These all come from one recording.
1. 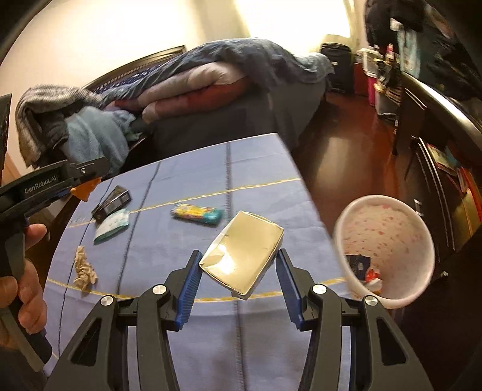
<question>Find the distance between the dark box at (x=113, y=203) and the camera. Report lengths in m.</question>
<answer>0.293 m</answer>
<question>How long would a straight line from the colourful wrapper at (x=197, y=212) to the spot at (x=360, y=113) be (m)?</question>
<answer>2.060 m</answer>
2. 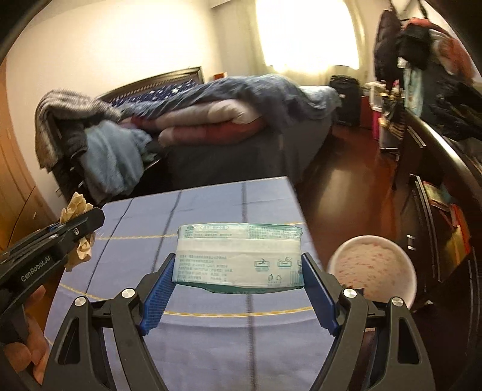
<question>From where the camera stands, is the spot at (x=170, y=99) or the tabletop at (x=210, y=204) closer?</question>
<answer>the tabletop at (x=210, y=204)</answer>
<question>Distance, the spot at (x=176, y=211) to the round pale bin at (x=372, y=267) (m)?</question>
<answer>0.526 m</answer>
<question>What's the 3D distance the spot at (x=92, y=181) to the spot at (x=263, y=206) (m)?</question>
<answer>0.714 m</answer>
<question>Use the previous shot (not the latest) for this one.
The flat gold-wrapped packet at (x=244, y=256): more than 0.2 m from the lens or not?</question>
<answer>no</answer>
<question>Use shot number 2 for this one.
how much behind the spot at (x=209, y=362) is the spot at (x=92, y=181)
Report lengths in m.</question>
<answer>0.439 m</answer>
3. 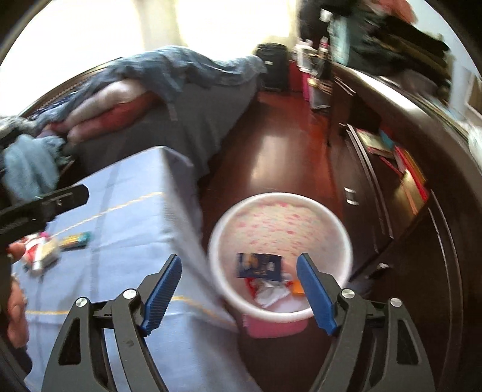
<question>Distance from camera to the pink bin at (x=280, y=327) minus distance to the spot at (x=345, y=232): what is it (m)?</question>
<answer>0.145 m</answer>
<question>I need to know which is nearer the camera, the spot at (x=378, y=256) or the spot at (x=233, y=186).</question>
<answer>the spot at (x=378, y=256)</answer>
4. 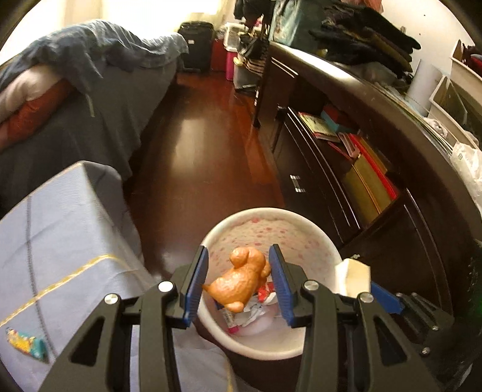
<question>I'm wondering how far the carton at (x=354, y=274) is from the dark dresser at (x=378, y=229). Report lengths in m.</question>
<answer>0.247 m</answer>
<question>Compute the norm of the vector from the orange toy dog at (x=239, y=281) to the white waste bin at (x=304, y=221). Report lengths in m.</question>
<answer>0.209 m</answer>
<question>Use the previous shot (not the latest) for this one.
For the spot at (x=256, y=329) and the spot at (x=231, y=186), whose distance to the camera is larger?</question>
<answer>the spot at (x=231, y=186)</answer>
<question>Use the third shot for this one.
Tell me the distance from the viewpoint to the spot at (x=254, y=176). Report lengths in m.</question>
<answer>1.047 m</answer>
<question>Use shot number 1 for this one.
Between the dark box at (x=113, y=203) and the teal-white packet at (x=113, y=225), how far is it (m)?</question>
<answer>0.052 m</answer>
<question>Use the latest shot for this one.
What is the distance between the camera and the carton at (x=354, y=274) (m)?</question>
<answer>0.149 m</answer>
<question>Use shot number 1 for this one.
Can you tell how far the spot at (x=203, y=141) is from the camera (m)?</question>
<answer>0.664 m</answer>
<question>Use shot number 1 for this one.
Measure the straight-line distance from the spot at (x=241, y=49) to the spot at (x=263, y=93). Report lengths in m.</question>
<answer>0.168 m</answer>
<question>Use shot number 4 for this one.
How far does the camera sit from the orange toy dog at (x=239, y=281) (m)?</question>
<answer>0.102 m</answer>
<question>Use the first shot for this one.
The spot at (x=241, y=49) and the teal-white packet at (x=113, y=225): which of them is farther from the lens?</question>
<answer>the spot at (x=241, y=49)</answer>
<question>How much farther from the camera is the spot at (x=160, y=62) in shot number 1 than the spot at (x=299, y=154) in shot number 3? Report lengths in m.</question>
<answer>0.651 m</answer>
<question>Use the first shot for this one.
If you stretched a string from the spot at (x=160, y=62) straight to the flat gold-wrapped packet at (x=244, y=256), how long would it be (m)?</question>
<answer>2.886 m</answer>
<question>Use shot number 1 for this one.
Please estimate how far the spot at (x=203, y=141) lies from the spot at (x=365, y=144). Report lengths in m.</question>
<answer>1.196 m</answer>
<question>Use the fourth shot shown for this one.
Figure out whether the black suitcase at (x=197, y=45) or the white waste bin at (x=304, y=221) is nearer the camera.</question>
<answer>the white waste bin</answer>
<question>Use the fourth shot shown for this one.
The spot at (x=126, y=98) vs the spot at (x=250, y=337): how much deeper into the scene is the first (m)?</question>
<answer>0.232 m</answer>
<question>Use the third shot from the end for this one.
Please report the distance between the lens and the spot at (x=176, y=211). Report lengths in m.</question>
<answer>0.402 m</answer>
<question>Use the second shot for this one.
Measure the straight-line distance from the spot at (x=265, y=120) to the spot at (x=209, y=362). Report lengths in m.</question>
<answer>0.647 m</answer>
